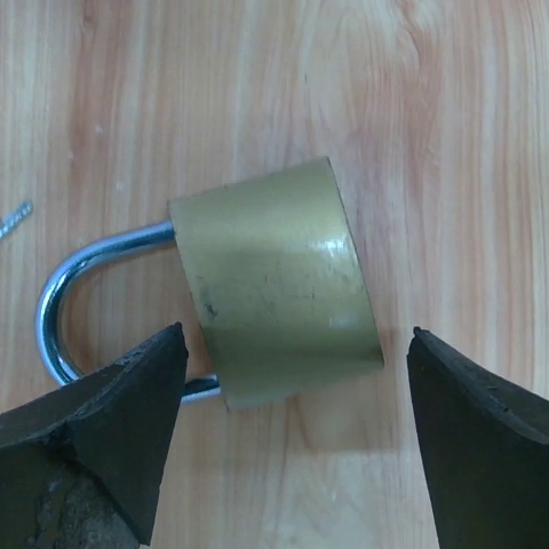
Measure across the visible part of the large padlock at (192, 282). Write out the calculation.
Real span ≈ 6.1 cm
Endpoints: (170, 202), (226, 403)
Apparent span = √((226 - 170)² + (403 - 202)²) = 209 px
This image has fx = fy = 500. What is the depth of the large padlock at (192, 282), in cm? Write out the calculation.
Depth = focal length · real span / apparent span = 500 · 6.1 / 209 = 14.6 cm
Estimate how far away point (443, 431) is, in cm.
11.2
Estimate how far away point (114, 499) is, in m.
0.091
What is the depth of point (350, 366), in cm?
14.7
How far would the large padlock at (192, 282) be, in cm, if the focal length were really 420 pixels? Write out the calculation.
Depth = focal length · real span / apparent span = 420 · 6.1 / 209 = 12.3 cm
